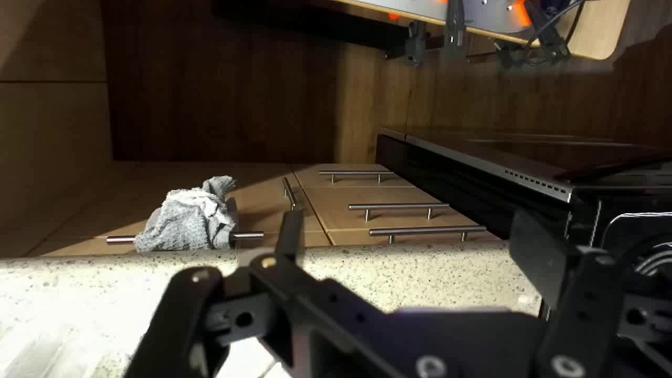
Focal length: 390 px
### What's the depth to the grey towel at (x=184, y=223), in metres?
0.52 m.

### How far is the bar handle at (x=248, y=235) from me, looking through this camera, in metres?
It's 0.55 m away.

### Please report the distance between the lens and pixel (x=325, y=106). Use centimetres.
I'd say 125 cm.

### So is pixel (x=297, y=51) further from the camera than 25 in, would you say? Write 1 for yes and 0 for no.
1

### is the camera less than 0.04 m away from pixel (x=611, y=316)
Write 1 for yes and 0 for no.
0

